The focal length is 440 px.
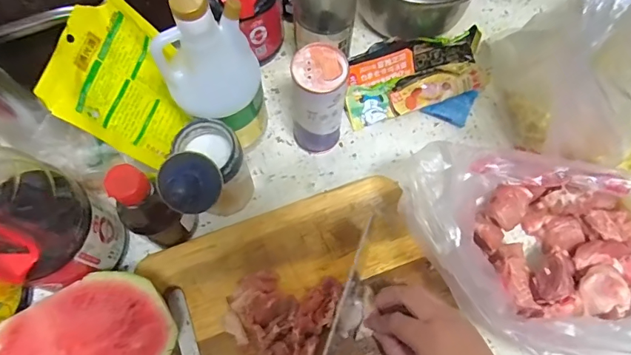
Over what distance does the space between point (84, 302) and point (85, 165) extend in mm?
141

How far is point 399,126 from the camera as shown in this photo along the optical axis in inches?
21.42

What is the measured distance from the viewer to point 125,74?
0.443m

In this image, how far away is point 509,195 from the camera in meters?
0.470

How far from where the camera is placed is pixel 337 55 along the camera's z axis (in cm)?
41.5

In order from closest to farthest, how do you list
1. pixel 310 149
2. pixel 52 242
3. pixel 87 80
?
pixel 52 242
pixel 87 80
pixel 310 149

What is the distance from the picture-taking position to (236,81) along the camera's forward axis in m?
0.410

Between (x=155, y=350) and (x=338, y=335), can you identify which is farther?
(x=338, y=335)

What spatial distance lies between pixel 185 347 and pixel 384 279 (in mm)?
212

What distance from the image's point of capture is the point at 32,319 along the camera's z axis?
389 mm

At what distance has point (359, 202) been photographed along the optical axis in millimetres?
483

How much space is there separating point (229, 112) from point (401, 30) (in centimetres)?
25.8

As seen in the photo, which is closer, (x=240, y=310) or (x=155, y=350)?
(x=155, y=350)

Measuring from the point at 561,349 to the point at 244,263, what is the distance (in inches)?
11.59

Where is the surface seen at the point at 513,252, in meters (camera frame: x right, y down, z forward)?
(0.205, 0.078, 0.459)

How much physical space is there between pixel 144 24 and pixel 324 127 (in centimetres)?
21.7

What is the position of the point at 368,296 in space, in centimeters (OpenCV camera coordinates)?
(5.3, 12.1, 44.7)

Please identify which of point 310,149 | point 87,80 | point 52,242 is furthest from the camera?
point 310,149

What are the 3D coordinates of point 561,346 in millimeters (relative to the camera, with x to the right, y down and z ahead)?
(204, 140, 367)

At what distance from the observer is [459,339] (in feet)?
1.228

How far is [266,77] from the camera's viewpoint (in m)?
0.564

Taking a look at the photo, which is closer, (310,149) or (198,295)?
(198,295)

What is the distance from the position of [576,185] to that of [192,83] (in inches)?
15.99
